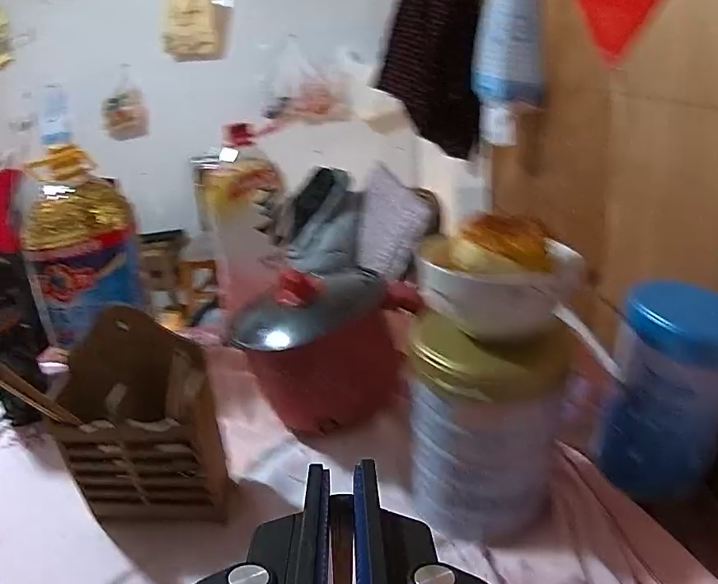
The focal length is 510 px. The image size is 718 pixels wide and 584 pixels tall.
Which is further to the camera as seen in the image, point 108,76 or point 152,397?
point 108,76

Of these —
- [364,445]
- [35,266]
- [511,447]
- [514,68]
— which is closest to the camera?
[511,447]

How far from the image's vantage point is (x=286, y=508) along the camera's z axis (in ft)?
1.43

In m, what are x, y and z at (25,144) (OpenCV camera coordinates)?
(-1.887, -0.904, 2.370)

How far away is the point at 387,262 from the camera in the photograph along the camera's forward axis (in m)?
1.10

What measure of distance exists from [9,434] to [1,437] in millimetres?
14

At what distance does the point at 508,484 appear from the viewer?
1.190 feet

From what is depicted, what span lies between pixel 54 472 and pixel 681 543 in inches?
25.76

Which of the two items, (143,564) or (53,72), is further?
(53,72)

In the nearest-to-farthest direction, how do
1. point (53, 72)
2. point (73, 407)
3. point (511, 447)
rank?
point (511, 447) < point (73, 407) < point (53, 72)

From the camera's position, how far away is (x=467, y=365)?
0.34 metres

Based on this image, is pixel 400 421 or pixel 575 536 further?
pixel 400 421

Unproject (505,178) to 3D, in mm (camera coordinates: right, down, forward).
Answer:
(339, -268, 1127)

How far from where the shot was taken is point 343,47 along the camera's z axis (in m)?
2.32

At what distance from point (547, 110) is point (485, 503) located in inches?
28.53

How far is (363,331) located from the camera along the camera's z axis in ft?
1.60

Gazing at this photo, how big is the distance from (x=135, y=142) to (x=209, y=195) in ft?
7.25

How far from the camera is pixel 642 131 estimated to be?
539 millimetres

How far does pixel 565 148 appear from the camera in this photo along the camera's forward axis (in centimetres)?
78.2

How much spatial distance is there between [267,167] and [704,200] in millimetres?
497

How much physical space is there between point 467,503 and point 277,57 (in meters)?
2.42

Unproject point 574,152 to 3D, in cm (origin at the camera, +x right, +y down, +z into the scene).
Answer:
(34.8, -23.3, 75.1)

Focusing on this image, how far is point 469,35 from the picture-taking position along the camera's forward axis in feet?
3.72
